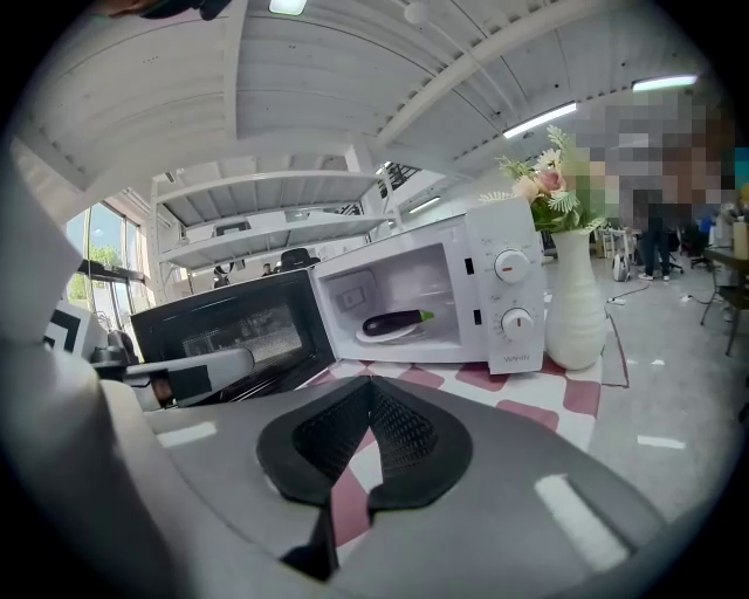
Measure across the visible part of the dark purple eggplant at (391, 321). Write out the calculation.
Real size ~ 14.5 cm
Endpoints: (363, 331), (425, 310)
Size in the image = sqrt((425 - 363)**2 + (331 - 310)**2) = 65 px
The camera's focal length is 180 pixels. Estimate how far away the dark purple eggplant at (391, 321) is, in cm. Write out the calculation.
Depth = focal length * real size / size in the image = 180 * 14.5 / 65 = 40.2 cm
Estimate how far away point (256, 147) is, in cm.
143.1
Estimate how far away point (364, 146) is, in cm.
203.8
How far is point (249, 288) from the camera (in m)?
0.289
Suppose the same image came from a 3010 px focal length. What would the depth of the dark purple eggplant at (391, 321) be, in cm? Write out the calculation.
Depth = focal length * real size / size in the image = 3010 * 14.5 / 65 = 671.5 cm
